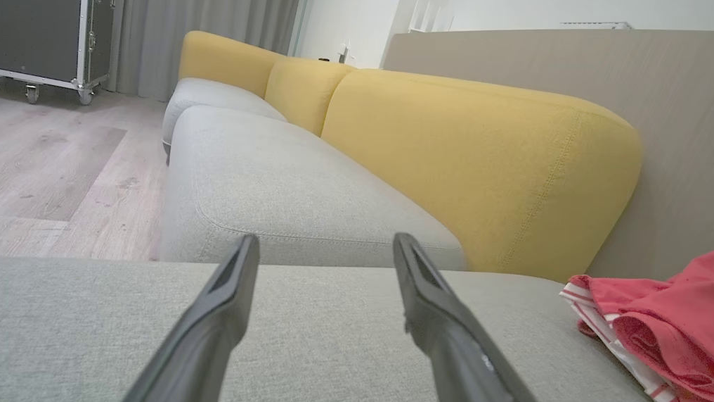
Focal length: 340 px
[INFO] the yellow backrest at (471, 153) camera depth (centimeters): 82
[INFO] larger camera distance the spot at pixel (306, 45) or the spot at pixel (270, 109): spot at pixel (306, 45)
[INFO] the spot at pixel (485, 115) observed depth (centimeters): 82
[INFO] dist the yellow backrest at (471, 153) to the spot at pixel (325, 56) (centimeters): 196
